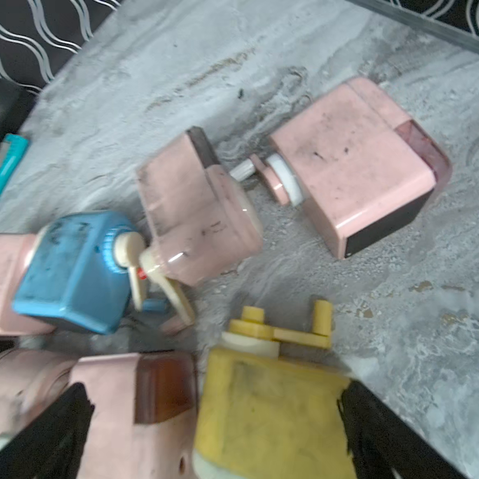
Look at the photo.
**Question:** Someone faces the lens and wants the yellow sharpener located at (272, 406). Starting from the pink sharpener located at (134, 427), which way should they reach, their left or right?
A. left B. right
**Answer:** A

**Question:** Which horizontal direction in the image must a gripper holding the yellow sharpener located at (272, 406) go to deliver it to the pink sharpener located at (134, 427), right or left?
A. left B. right
**Answer:** A

